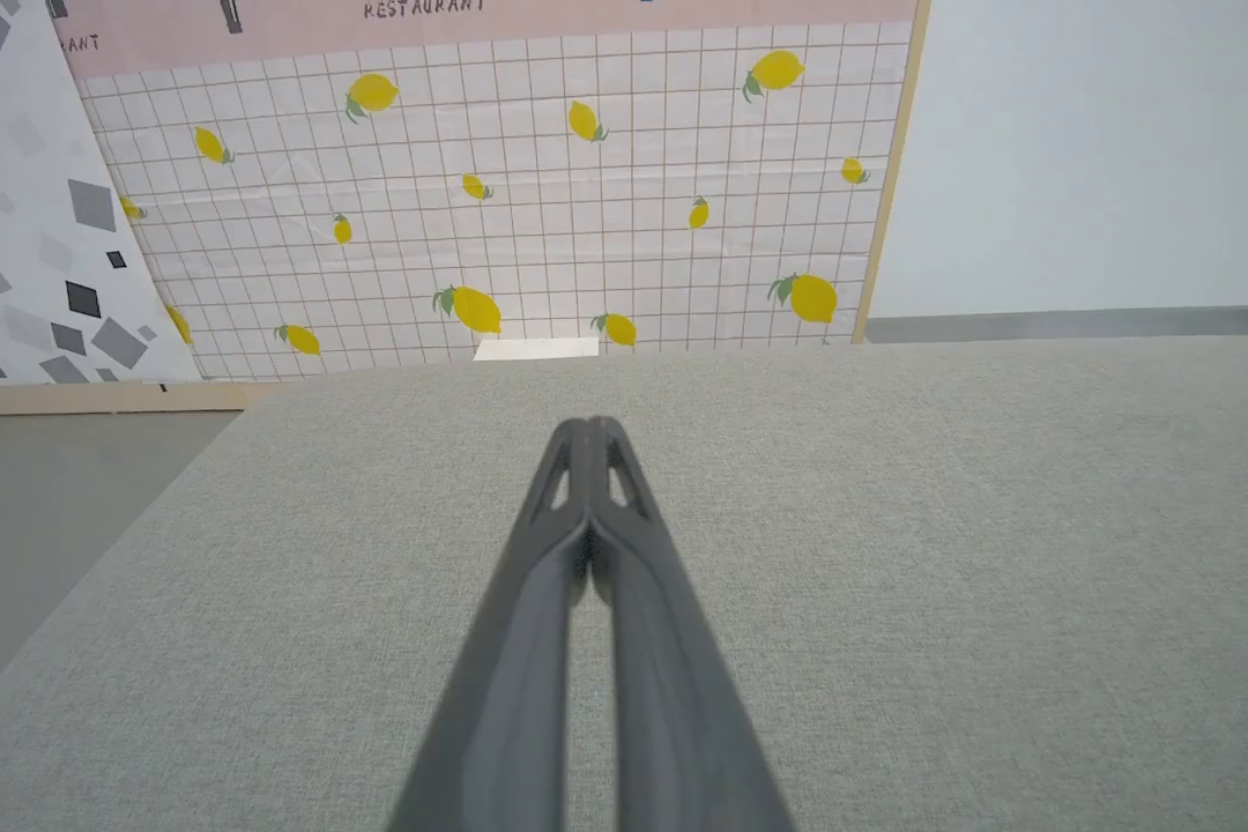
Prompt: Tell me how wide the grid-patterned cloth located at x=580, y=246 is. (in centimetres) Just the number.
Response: 45.5

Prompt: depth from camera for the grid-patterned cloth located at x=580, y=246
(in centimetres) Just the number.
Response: 93.7

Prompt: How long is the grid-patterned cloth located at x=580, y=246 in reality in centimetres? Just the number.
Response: 123.5

